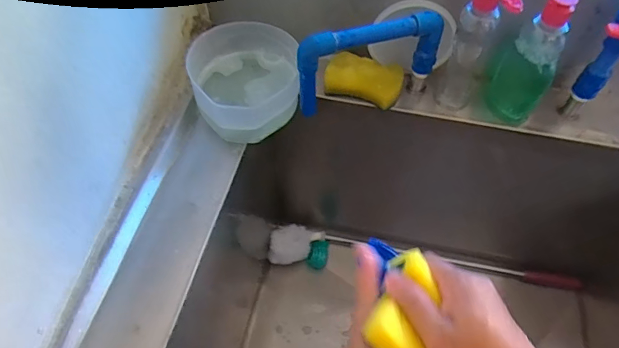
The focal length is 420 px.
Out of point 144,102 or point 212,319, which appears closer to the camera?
point 144,102

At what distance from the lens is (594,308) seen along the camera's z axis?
30.17 inches

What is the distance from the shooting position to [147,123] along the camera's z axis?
1.688 feet

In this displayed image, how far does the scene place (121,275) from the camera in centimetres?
42.1

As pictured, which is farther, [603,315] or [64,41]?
[603,315]

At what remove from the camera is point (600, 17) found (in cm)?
48.6

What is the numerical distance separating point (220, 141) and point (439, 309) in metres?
0.324

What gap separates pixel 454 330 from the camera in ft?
1.038

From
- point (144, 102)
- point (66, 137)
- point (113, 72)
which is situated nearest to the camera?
point (66, 137)

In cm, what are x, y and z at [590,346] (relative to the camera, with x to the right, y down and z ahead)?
(50.8, 31.0, 76.1)

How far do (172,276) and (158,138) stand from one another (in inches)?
6.97

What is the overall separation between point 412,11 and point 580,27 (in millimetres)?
204

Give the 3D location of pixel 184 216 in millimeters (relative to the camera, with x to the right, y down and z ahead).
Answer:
(-138, 47, 463)

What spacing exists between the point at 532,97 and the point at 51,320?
0.570 metres

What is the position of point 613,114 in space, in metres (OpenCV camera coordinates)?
(0.415, -0.081, 0.575)

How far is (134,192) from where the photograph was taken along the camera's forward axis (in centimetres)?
46.8

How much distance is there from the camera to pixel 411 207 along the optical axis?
948 mm

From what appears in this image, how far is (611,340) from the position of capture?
0.733 metres

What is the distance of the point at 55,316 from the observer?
1.235 ft

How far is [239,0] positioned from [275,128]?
218 millimetres

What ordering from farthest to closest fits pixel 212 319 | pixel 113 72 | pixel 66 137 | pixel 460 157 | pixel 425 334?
pixel 460 157 → pixel 212 319 → pixel 113 72 → pixel 66 137 → pixel 425 334

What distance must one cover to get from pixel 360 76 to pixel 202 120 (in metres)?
0.216
